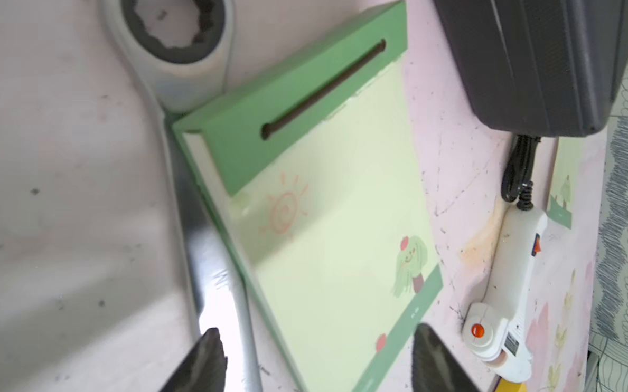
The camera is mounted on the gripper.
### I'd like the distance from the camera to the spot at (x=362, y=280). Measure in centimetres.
I'd say 14.4cm.

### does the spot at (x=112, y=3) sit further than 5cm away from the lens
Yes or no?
yes

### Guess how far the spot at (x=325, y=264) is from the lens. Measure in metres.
About 0.124m.

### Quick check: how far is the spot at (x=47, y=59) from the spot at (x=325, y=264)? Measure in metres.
Straight line: 0.093m.

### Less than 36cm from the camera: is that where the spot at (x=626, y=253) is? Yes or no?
no

